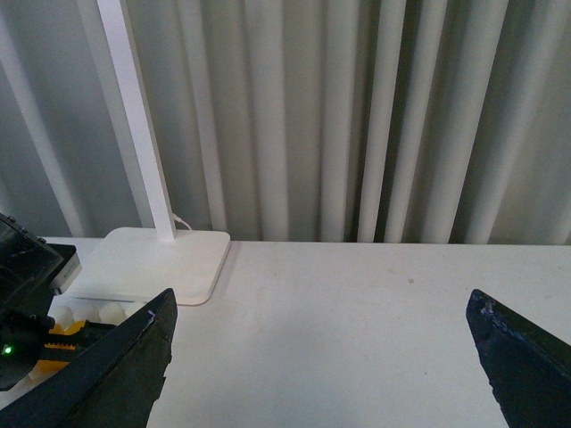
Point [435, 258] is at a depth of fifty-seven centimetres.
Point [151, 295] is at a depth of forty-seven centimetres.
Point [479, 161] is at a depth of fifty-five centimetres.
